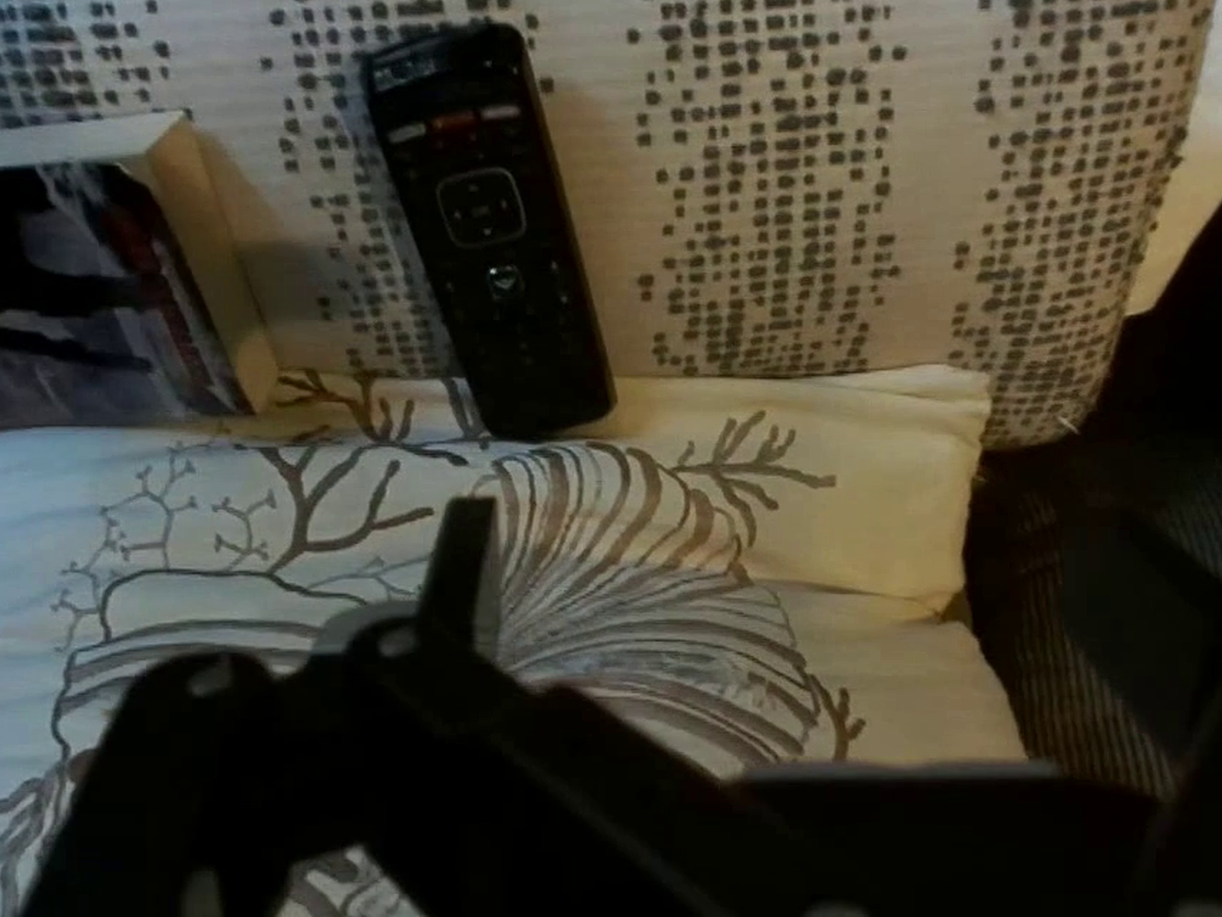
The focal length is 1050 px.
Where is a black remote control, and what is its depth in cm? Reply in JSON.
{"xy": [451, 86], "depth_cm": 32.4}
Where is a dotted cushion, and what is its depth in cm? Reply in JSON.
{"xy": [865, 68], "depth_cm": 36.0}
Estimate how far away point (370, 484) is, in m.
0.382
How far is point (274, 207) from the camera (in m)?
0.365
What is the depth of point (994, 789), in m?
0.093
